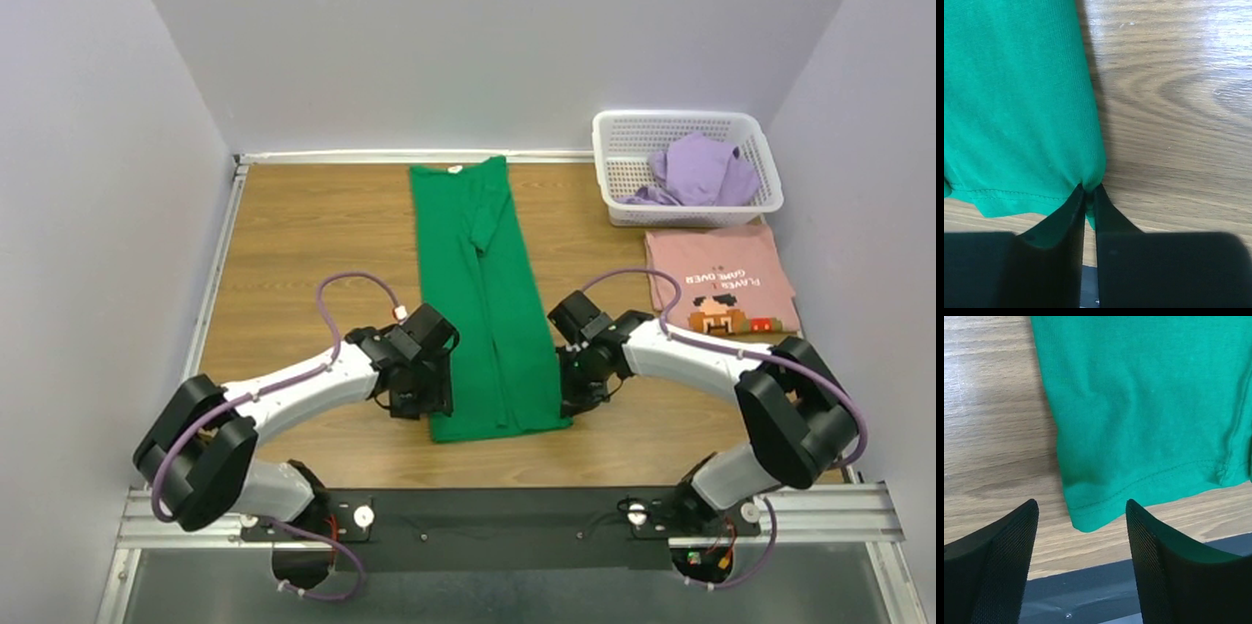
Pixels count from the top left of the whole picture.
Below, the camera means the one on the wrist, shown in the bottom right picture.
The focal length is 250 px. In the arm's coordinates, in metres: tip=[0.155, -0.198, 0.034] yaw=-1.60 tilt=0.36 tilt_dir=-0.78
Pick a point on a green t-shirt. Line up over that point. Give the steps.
Green t-shirt: at (1153, 405)
Spot straight below the gripper: (1076, 487)
Offset right in the picture: about 0.049 m
Offset up in the picture: about 0.047 m
Picture right, in the arm's axes = (cos(yaw), sin(yaw)) = (cos(-1.60), sin(-1.60)) = (-0.029, -1.000)
Picture up, in the arm's axes = (-sin(yaw), cos(yaw)) = (1.000, -0.029)
Move = offset right * picture right + offset up * picture up = 0.049 * (-0.029, -1.000) + 0.047 * (1.000, -0.029) = (0.046, -0.050) m
Goal = tip + move = (0.155, -0.198) + (0.046, -0.050) = (0.201, -0.248) m
Length of the move = sqrt(0.046^2 + (-0.050)^2) = 0.068 m
Already lined up (within 0.02 m)? 0.068 >= 0.02, so no
